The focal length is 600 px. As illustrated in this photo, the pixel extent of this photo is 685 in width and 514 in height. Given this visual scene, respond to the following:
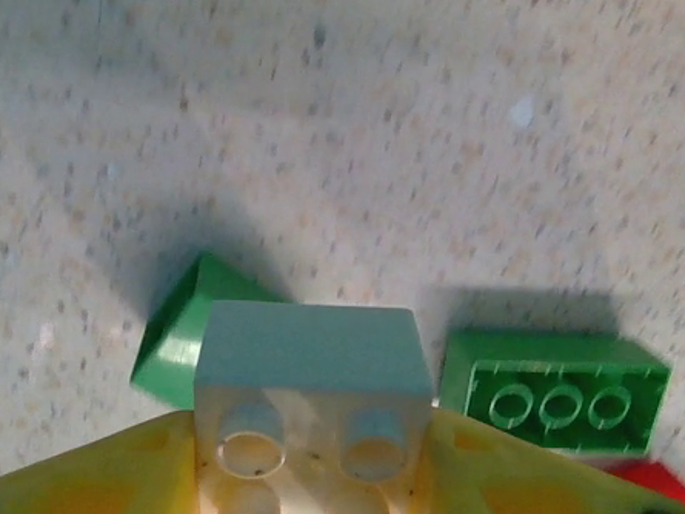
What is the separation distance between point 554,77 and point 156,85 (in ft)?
0.37

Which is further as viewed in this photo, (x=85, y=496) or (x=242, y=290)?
(x=242, y=290)

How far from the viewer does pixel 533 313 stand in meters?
0.20

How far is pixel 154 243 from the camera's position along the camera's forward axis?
0.567ft

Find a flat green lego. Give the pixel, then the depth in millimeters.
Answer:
(556,390), 186 millimeters

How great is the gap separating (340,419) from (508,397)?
0.12 metres

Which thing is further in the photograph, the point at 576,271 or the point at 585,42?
the point at 576,271

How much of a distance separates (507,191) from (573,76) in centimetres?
3.8

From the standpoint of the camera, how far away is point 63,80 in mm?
153

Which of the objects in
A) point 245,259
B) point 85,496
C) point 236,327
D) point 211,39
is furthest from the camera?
point 245,259

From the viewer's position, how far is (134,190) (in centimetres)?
16.6

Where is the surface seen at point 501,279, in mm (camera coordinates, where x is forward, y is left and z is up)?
(195, -50, -7)

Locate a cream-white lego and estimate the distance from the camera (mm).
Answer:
(311, 423), 85 mm

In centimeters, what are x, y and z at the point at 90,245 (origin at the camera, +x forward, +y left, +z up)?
(17.0, 7.4, 0.3)

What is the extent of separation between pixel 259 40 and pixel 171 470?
4.79 inches

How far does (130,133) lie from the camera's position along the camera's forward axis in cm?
16.1

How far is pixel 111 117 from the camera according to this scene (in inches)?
6.25

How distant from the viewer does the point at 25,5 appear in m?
0.15

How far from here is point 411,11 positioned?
0.534 ft
